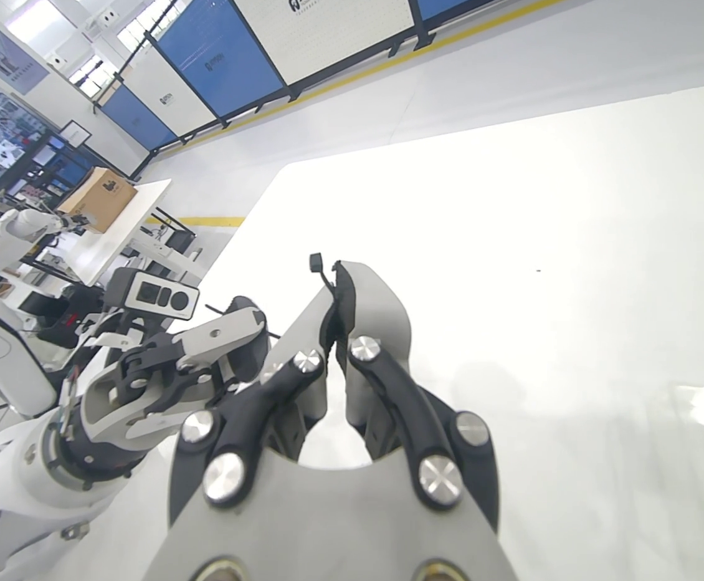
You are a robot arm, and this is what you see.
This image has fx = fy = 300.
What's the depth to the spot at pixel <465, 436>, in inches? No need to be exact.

3 in

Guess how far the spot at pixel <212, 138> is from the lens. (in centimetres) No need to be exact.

348 cm

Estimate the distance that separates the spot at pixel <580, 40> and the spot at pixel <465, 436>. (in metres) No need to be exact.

1.98 m

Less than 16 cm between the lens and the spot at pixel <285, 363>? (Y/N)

Y

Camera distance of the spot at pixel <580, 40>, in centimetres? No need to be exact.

130 cm

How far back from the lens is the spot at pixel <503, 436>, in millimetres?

218 mm

